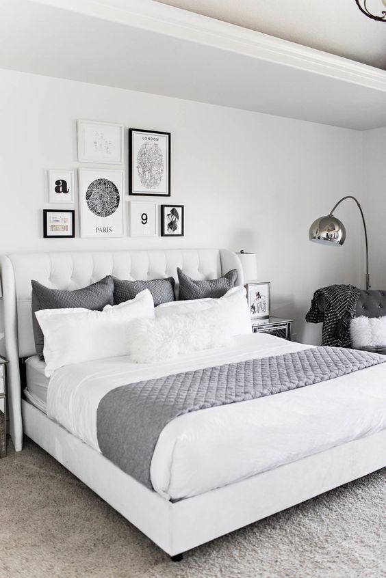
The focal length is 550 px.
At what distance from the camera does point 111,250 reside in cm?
413

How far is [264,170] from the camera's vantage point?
4.98 meters

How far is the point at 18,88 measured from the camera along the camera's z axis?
3.62m

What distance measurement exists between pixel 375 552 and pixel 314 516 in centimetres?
35

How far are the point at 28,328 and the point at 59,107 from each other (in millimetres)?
1521

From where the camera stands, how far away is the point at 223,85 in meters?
3.98

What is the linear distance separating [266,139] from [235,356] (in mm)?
2416

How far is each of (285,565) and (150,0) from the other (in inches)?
109

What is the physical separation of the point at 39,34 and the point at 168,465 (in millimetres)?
2332

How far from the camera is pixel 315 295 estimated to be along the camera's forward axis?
4.85 m

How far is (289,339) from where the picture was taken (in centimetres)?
496

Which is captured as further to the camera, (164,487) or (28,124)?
(28,124)

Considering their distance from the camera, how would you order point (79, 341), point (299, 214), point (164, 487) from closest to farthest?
1. point (164, 487)
2. point (79, 341)
3. point (299, 214)

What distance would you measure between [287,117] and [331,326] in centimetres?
196

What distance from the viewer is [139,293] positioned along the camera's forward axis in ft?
12.3

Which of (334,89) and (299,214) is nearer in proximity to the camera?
(334,89)

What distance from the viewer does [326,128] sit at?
541 cm

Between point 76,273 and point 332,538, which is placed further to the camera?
point 76,273

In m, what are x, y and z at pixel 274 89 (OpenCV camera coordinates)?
(0.61, -1.48, 4.11)

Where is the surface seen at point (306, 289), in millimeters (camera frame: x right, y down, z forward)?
(1115, 3, 5457)

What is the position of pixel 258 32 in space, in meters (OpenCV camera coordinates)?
(0.39, -1.54, 3.33)

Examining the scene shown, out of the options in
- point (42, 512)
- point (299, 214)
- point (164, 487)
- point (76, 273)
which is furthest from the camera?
point (299, 214)

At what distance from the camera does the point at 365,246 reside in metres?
5.88
